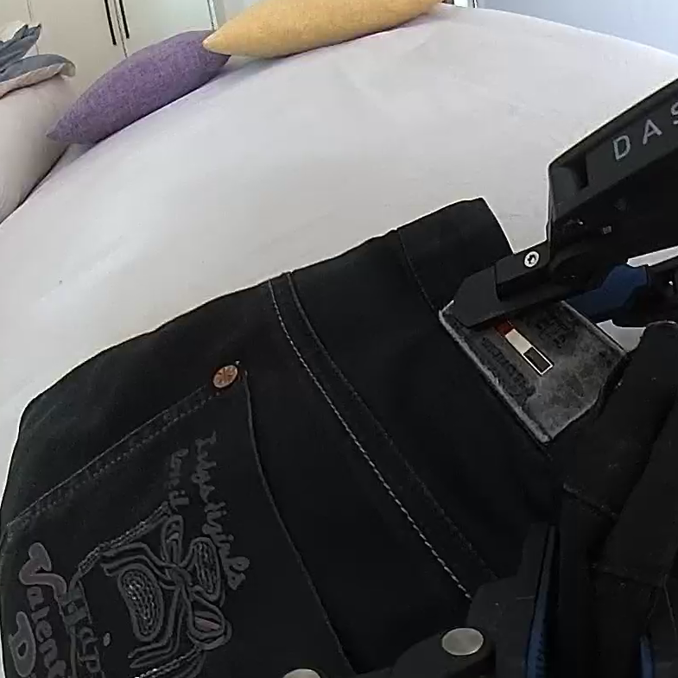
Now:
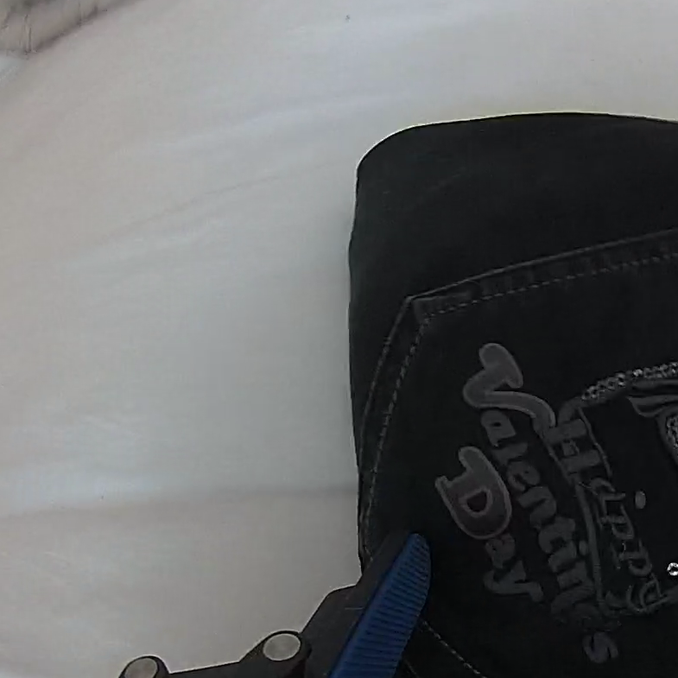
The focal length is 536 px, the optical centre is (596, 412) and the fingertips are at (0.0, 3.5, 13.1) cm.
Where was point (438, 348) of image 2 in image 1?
[13, 552]
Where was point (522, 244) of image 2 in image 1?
[58, 472]
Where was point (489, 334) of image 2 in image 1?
[35, 537]
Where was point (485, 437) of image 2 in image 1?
[28, 604]
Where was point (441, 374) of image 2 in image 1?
[13, 568]
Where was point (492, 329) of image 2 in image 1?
[37, 534]
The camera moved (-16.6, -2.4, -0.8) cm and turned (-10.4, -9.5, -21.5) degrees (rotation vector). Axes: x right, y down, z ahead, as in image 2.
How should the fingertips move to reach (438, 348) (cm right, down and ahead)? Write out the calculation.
Match in image 1: (13, 552)
Lens distortion: too large to triangulate
Depth by eye ≈ 14.2 cm
Right of the camera = (x − centre x) × depth ÷ focal length = (438 − 596) × 14.2 ÷ 536 = -4.2 cm
Down from the camera = (y − centre y) × depth ÷ focal length = (348 − 412) × 14.2 ÷ 536 = -1.7 cm
From the fingertips = (right, down, depth) − fingertips = (-4.2, -1.7, 14.2) − (0.0, 3.5, 13.1) = (-4.2, -5.2, 1.1) cm
Between the fingers? no
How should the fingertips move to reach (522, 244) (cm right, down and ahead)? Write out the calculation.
Match in image 1: (58, 472)
Lens distortion: too large to triangulate
Depth by eye ≈ 15.4 cm
Right of the camera ≈ -2.2 cm
Down from the camera ≈ -5.0 cm
From the fingertips = (right, down, depth) − fingertips = (-2.2, -5.0, 15.4) − (0.0, 3.5, 13.1) = (-2.2, -8.5, 2.3) cm
Between the fingers? no
